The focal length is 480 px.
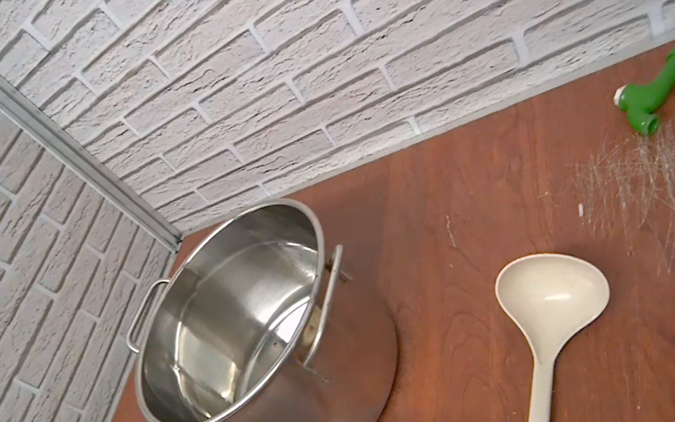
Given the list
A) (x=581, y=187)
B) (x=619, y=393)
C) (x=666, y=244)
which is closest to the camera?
(x=619, y=393)

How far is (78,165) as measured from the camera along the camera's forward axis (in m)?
0.96

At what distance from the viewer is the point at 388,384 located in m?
0.50

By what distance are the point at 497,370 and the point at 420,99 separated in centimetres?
41.8

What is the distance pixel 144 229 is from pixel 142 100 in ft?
0.99

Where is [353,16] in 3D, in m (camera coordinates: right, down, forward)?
(0.018, -0.235, 0.697)

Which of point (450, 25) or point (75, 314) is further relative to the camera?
point (75, 314)

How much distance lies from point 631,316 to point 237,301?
451 mm

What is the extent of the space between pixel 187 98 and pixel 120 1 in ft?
0.52

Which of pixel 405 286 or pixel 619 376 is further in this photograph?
pixel 405 286

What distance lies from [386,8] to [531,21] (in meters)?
0.18

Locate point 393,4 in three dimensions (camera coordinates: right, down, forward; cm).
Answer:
(6.8, -24.1, 67.7)

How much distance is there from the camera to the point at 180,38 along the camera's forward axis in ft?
2.50

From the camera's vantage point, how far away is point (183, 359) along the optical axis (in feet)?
1.92

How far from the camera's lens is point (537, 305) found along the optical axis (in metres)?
0.48

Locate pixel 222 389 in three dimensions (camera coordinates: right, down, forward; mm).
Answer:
(-157, 225, 619)

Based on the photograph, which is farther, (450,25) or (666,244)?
(450,25)

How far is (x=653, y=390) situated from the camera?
0.38 metres

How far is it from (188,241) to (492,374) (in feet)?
2.51

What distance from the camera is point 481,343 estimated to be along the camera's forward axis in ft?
1.61

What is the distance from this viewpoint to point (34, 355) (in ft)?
2.60

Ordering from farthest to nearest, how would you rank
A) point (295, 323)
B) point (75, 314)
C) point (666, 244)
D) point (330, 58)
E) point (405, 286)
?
point (75, 314) > point (330, 58) > point (295, 323) > point (405, 286) > point (666, 244)

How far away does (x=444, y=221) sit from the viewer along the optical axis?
2.066 feet
